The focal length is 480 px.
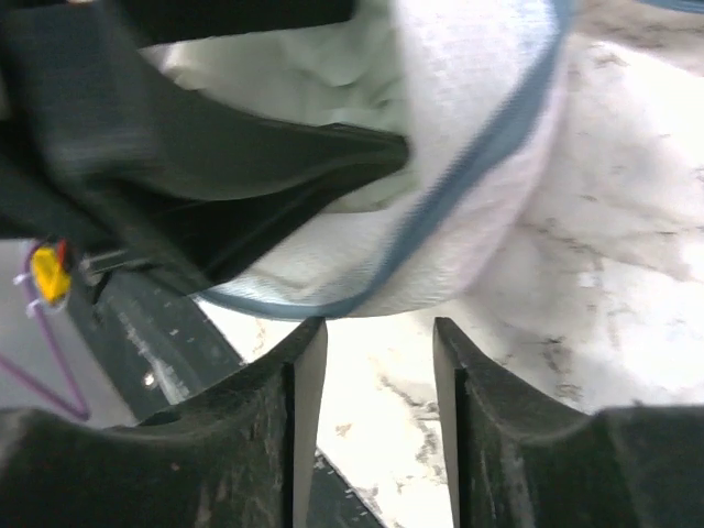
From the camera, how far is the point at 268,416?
81 millimetres

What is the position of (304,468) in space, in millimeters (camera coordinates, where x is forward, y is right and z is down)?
(111, -11, 47)

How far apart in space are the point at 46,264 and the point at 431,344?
38.5cm

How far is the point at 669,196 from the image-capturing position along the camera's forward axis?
0.445 feet

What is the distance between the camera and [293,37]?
176mm

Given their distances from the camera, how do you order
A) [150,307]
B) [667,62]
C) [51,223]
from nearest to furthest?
[51,223] < [667,62] < [150,307]

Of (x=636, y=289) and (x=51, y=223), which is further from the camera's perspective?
(x=636, y=289)

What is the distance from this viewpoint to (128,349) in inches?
14.31

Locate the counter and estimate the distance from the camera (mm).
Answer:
[678,220], 135 mm

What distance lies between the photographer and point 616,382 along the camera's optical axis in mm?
150

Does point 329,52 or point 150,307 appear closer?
point 329,52

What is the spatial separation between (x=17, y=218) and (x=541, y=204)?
147 mm

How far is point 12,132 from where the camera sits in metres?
0.085

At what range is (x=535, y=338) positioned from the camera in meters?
0.167

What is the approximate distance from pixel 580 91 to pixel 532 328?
83mm

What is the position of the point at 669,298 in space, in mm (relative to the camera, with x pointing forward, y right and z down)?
(138, 98, 11)

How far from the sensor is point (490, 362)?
0.100m
